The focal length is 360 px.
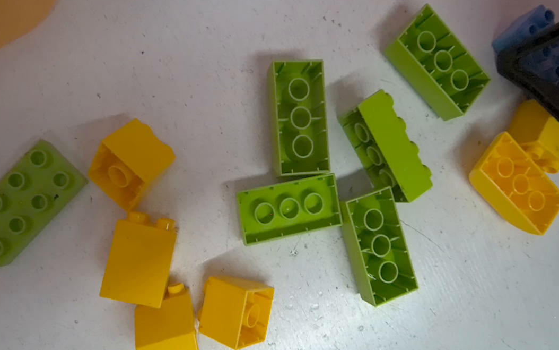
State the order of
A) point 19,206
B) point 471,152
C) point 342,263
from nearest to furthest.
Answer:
point 19,206
point 342,263
point 471,152

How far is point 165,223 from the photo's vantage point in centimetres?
19.2

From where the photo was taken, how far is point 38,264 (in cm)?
19.7

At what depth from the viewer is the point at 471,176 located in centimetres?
25.1

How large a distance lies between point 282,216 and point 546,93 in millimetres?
182

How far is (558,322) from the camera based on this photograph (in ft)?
0.899

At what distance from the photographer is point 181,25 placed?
226 mm

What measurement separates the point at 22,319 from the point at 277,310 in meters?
0.152

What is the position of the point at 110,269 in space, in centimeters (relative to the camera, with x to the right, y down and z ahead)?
(-8.8, 4.6, 17.8)

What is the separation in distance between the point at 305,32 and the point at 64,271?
0.206 meters

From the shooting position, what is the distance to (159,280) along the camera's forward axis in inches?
7.20

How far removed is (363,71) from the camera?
25.2 cm

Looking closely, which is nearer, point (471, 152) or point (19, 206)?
point (19, 206)

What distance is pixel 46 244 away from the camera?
199 millimetres

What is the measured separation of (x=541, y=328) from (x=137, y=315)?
28.7 cm

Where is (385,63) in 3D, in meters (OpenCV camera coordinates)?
(0.072, -0.070, 0.256)

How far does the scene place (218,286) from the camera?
0.202 meters

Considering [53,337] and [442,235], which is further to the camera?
[442,235]

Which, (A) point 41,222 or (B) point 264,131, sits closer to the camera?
(A) point 41,222

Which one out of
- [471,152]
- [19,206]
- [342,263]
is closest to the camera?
[19,206]

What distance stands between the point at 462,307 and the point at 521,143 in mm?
113

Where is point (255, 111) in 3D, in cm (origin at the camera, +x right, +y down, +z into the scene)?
(-1.6, -3.8, 23.3)

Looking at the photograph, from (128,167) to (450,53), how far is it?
0.710 ft
